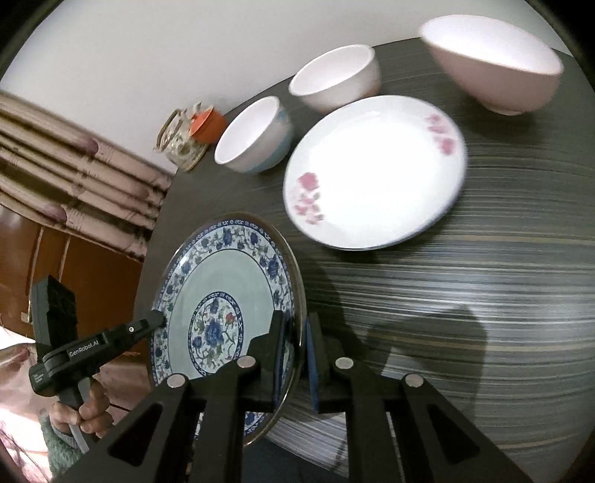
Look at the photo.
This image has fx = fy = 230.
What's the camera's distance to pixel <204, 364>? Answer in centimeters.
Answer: 17.1 centimeters.
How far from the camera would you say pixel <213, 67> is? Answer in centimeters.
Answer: 37.3 centimeters.
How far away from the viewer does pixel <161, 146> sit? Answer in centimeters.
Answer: 46.0 centimeters.
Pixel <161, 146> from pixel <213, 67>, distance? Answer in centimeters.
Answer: 23.7 centimeters.
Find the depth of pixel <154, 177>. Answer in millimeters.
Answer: 863 millimeters.
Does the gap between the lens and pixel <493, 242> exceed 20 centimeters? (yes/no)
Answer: No.
